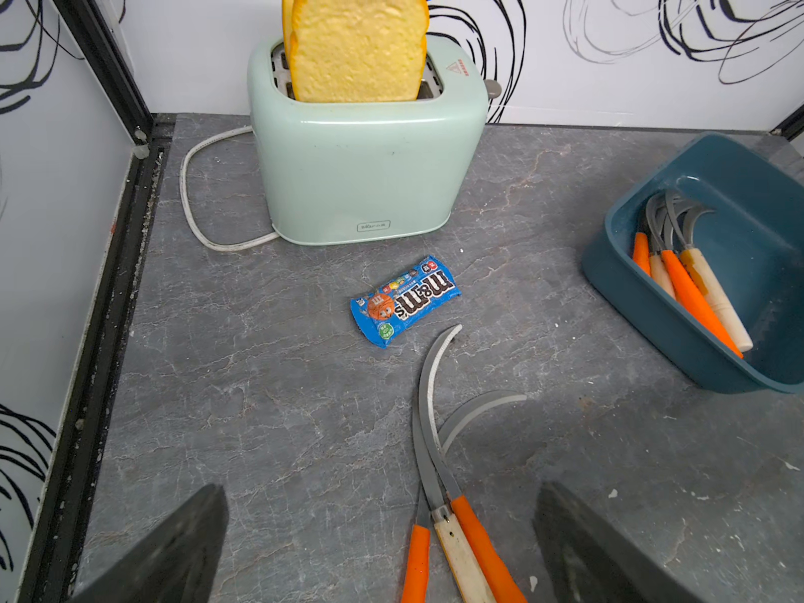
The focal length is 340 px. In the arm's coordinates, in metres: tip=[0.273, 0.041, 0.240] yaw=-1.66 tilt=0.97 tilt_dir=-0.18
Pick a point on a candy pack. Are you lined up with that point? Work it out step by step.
Candy pack: at (421, 290)
Going straight down, the gripper lands at: (348, 498)
Gap right in the image: about 0.075 m
Gap up in the image: about 0.196 m
Image right, in the arm's axes = (cos(yaw), sin(yaw)) = (cos(-1.66), sin(-1.66)) = (-0.089, -0.996)
Image up, in the arm's axes = (-sin(yaw), cos(yaw)) = (0.996, -0.089)
Move = gap right * image right + gap up * image up = 0.075 * (-0.089, -0.996) + 0.196 * (0.996, -0.089) = (0.189, -0.092) m
New position = tip + move = (0.273, 0.041) + (0.189, -0.092) = (0.462, -0.051) m
Length of the move = sqrt(0.189^2 + (-0.092)^2) = 0.210 m
Lined up (within 0.02 m)? 0.210 >= 0.02, so no
